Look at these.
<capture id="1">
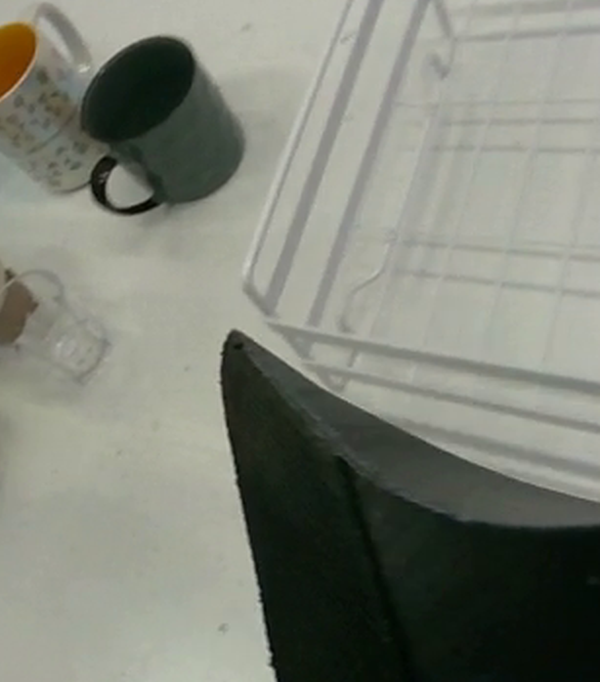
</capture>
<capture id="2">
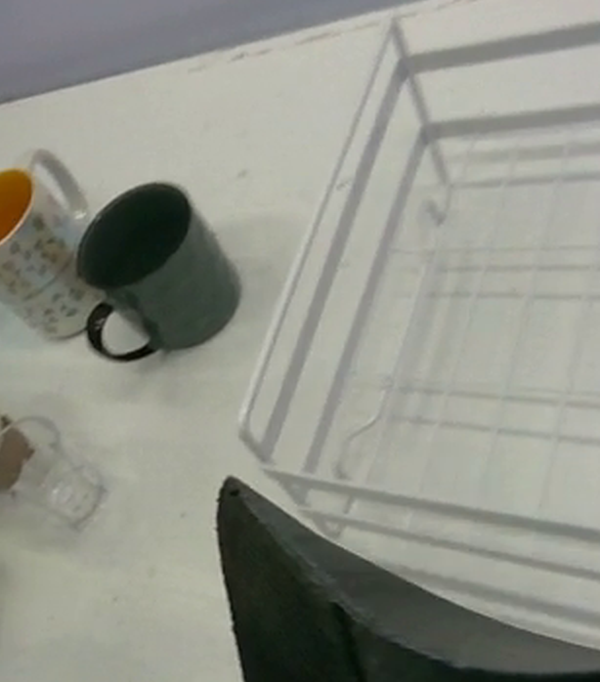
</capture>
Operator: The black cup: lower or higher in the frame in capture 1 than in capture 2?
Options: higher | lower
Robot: higher
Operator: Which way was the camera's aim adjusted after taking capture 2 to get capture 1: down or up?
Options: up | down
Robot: down
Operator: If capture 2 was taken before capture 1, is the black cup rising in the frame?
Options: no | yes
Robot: yes
